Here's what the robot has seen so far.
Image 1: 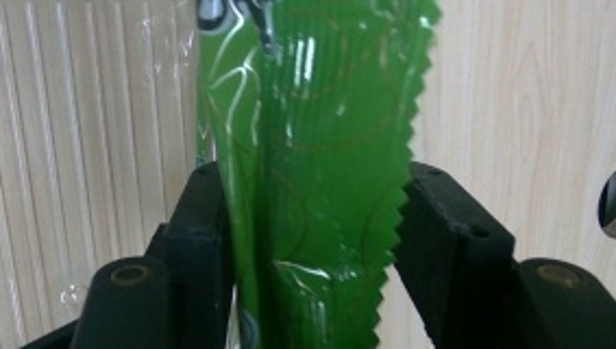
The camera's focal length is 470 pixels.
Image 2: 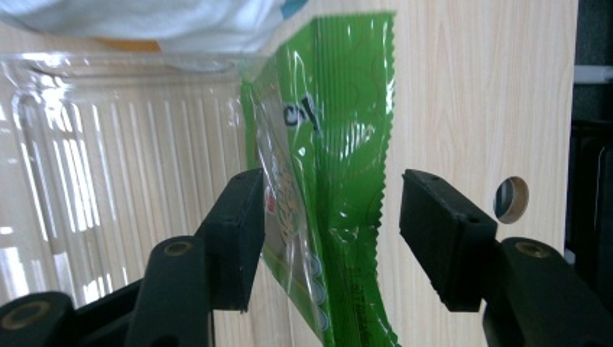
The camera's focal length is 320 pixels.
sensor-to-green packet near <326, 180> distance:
92 millimeters
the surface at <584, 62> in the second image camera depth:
1229 millimeters
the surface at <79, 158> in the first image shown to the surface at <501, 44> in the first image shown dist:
208 millimeters
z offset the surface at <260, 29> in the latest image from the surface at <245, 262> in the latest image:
97 millimeters
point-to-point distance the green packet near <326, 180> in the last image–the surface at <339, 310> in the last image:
41 millimeters
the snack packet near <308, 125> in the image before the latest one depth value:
66 millimeters
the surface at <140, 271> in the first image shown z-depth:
69 millimeters
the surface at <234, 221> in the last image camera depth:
72 millimeters
